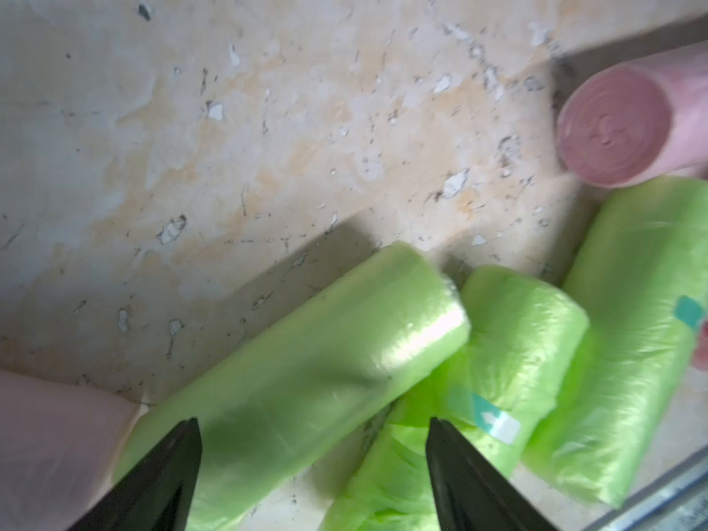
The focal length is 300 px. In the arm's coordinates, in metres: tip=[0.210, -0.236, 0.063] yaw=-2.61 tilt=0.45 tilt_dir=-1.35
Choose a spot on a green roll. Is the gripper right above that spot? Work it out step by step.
Green roll: pixel (299, 359)
Where the gripper would land: (315, 422)
Error right in the image ≈ -0.005 m
Error up in the image ≈ 0.019 m
Image right, in the arm's axes = (cos(yaw), sin(yaw)) = (cos(-2.61), sin(-2.61)) = (-0.862, -0.507)
Image up, in the arm's axes = (-sin(yaw), cos(yaw)) = (0.507, -0.862)
Move = error right · image right + error up · image up = -0.005 · (-0.862, -0.507) + 0.019 · (0.507, -0.862) = (0.014, -0.014) m
Target = tip + move = (0.210, -0.236) + (0.014, -0.014) = (0.224, -0.250) m
Length of the move = √(0.014² + (-0.014)²) = 0.01980 m
Lined up (within 0.02 m)? 0.01980 < 0.02, so yes
